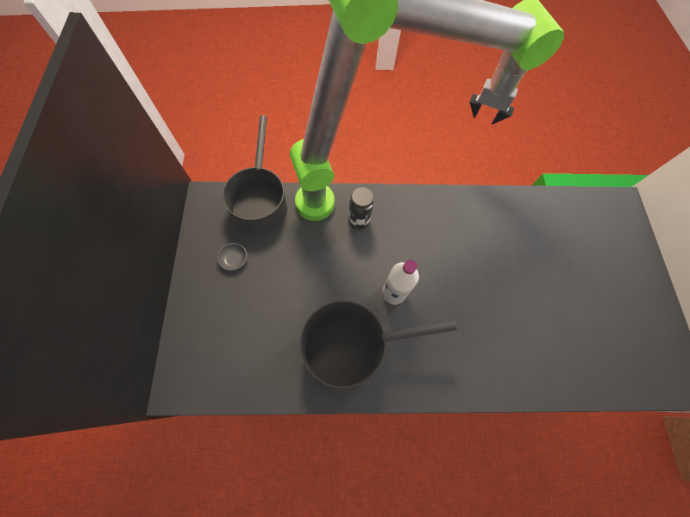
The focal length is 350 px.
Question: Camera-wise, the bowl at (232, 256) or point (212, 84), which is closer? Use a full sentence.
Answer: Weighing the bowl at (232, 256) against point (212, 84) for camera distance, the nearer is the bowl at (232, 256).

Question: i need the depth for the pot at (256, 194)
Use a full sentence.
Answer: The estimated depth of the pot at (256, 194) from the camera is 107 cm.

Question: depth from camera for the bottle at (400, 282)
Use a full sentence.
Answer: The camera sees the bottle at (400, 282) at a depth of 81 cm.

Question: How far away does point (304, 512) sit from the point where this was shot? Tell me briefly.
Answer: The camera's distance to point (304, 512) comes out to 154 cm.

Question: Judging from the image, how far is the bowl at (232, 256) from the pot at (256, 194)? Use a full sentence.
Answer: A string stretched from the bowl at (232, 256) to the pot at (256, 194) would measure 21 cm.

